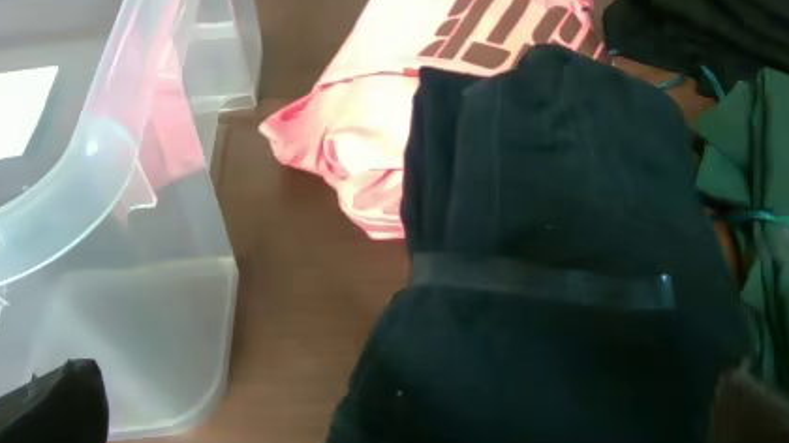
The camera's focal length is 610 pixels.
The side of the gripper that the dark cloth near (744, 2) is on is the right.
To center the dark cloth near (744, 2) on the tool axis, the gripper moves 16.1 centimetres to the right and 3.3 centimetres up.
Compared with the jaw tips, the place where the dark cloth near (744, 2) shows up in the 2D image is higher.
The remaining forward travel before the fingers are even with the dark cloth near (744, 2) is 23.3 centimetres.
